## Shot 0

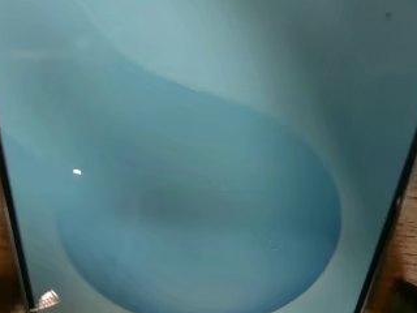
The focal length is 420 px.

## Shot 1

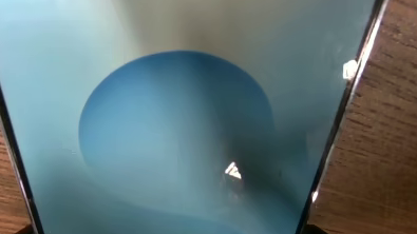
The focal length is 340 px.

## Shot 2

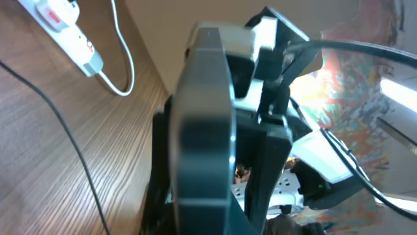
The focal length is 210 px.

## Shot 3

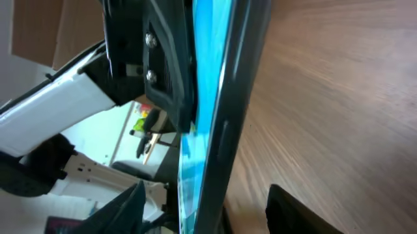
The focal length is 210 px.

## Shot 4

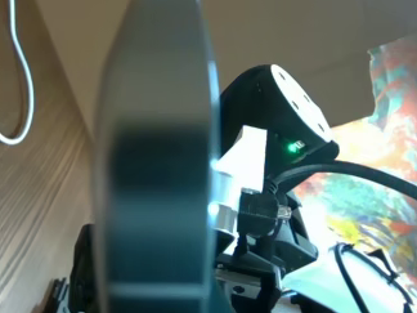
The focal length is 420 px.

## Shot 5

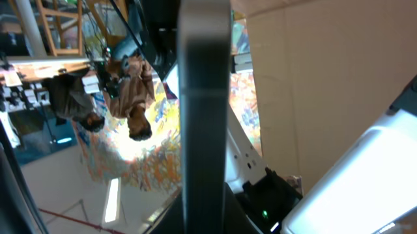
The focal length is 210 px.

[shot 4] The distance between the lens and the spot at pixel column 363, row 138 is 2686 mm.
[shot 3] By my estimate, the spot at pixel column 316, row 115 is 359 mm from the camera.
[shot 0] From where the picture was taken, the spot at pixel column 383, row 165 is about 78 mm away.
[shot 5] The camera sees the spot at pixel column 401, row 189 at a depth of 148 mm.
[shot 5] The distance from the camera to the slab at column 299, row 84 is 750 mm.
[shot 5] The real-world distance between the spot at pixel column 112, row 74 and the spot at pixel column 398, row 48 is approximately 1424 mm.
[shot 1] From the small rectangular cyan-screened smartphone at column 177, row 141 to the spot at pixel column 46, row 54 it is 33 mm.
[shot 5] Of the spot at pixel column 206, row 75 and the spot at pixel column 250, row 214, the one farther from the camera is the spot at pixel column 250, row 214.
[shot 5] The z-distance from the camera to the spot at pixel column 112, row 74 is 1388 mm.
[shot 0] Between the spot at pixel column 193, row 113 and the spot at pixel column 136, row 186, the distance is 18 mm.
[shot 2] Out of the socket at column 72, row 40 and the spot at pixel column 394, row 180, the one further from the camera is the spot at pixel column 394, row 180.
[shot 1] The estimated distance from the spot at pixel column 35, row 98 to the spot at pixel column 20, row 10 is 18 mm.
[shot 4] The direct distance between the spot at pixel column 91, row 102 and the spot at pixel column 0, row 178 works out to 395 mm.
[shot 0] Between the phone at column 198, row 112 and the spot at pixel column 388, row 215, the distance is 44 mm.
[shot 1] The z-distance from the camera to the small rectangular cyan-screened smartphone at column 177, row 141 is 78 mm.
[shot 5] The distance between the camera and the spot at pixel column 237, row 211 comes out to 66 mm.
